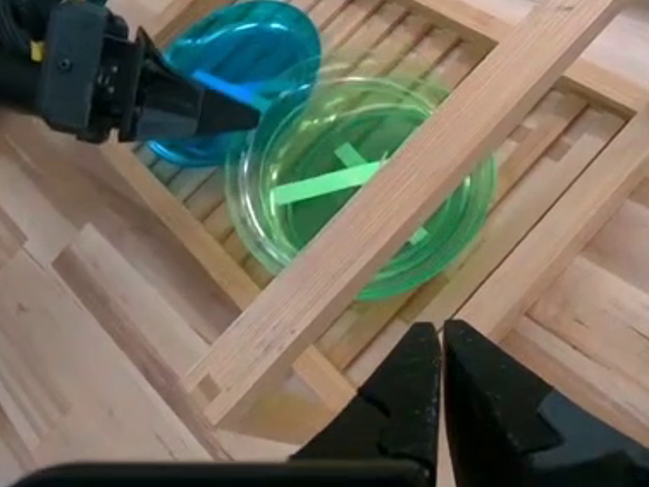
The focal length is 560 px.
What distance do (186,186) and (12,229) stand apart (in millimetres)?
173

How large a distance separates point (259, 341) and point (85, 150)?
1.288 ft

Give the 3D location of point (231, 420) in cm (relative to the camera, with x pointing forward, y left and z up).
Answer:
(16.8, 2.7, -5.3)

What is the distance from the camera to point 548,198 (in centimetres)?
31.6

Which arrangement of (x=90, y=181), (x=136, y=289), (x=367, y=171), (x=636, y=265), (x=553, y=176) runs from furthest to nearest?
(x=90, y=181)
(x=136, y=289)
(x=367, y=171)
(x=553, y=176)
(x=636, y=265)

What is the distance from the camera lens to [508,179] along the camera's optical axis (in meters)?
0.33

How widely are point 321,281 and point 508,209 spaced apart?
7.46 inches

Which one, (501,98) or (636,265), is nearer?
(501,98)

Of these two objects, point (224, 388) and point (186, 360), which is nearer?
point (224, 388)

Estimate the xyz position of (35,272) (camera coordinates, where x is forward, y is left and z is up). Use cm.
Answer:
(46.0, 22.4, -2.3)

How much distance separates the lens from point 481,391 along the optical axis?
0.236 feet

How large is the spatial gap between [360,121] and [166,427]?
237 millimetres

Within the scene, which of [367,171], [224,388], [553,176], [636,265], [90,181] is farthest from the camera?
[90,181]

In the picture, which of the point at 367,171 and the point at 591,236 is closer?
the point at 591,236

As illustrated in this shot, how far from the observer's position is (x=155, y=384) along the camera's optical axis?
37.2 cm

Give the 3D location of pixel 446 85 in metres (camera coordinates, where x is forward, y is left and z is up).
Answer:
(0.376, -0.084, 0.108)

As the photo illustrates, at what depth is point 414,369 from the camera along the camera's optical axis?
0.264 ft

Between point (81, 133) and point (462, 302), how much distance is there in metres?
0.21

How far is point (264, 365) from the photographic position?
0.17 m

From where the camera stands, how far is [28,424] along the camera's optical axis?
400 millimetres

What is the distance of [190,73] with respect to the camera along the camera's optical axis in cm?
47.2

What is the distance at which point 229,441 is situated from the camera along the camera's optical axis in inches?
13.20

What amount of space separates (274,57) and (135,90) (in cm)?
17.3
